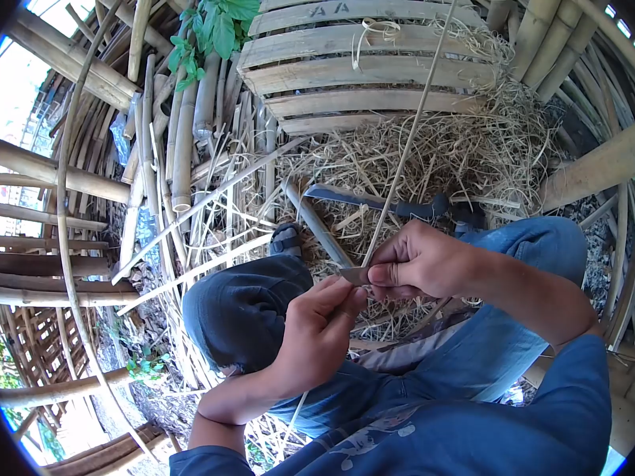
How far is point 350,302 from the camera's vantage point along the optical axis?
0.732ft

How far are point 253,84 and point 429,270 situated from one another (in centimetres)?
54.9

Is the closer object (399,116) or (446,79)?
(446,79)

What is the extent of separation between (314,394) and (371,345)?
0.868 feet

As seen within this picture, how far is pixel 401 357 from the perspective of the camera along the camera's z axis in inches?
18.17

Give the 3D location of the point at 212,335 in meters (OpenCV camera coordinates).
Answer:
(-0.129, 0.119, 0.262)

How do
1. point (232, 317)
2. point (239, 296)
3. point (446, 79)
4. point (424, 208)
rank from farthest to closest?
point (424, 208) > point (446, 79) > point (239, 296) > point (232, 317)

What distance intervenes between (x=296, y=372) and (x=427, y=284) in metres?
0.14

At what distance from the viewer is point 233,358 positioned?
0.27 metres

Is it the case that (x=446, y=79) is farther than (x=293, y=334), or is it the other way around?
(x=446, y=79)

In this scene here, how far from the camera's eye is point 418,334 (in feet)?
1.57

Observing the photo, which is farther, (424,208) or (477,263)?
(424,208)

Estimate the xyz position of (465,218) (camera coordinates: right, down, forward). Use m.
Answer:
(0.412, -0.050, 0.588)

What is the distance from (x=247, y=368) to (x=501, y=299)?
314mm

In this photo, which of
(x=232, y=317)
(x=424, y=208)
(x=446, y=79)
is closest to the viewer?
(x=232, y=317)

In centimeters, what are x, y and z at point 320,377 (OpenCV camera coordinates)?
(0.1, 12.3, 18.9)

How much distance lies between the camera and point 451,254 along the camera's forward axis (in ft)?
0.60

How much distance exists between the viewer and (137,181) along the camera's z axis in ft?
2.86

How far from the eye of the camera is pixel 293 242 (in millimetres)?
710

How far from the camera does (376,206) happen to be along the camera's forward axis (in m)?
0.62

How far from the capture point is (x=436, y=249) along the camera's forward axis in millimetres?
189

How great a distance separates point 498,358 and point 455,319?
0.622 ft

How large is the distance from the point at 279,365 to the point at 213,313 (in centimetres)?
11.9
